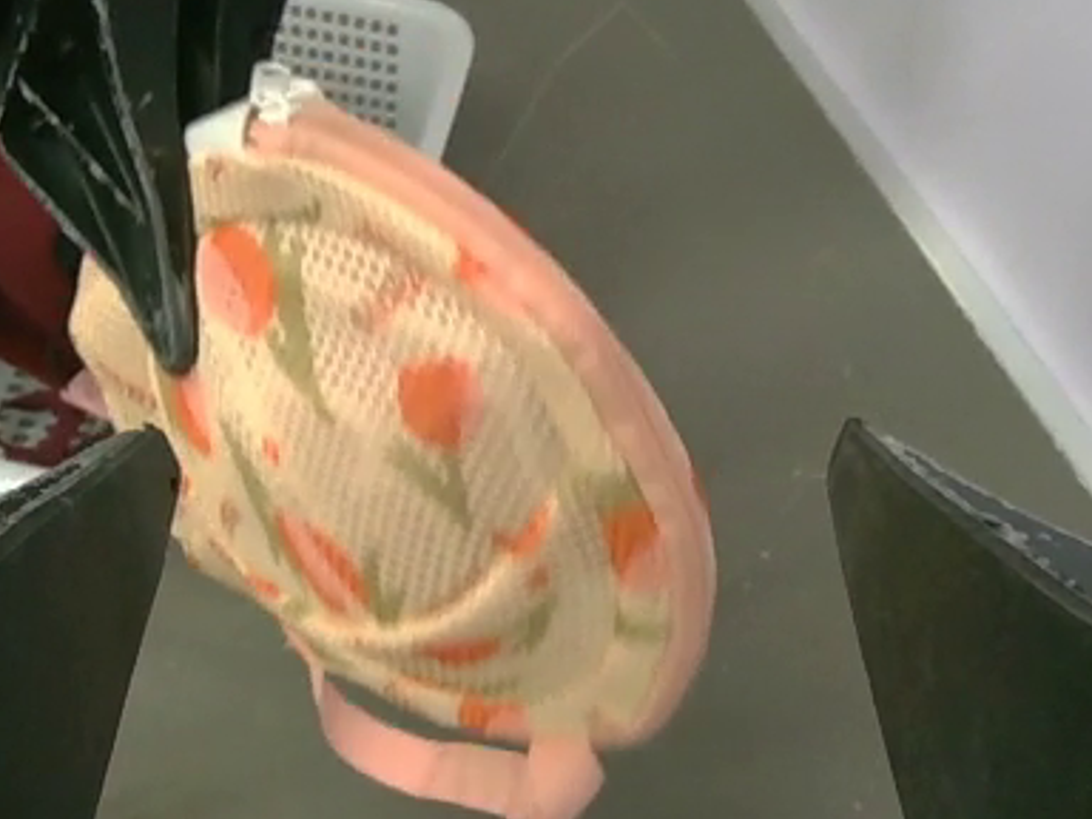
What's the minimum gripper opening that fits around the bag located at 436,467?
170 mm
